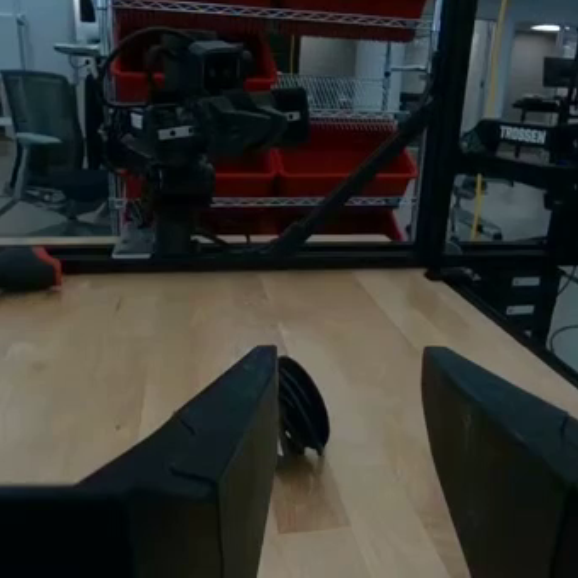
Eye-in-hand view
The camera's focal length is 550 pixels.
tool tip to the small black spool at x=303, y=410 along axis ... 22 centimetres
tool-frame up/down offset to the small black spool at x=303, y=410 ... down 16 centimetres
